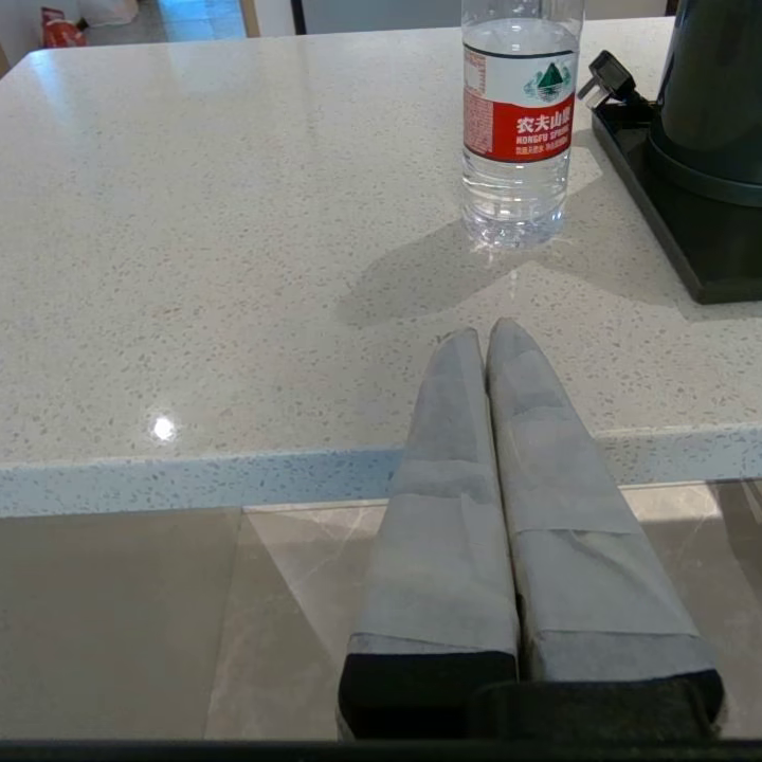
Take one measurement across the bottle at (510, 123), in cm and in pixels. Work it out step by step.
True span ≈ 6.1 cm
Edges: (464, 123), (572, 123)
Span in pixels = 572 − 464 = 108 px
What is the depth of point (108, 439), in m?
0.338
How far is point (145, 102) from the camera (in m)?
0.641
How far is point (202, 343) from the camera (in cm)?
38.4
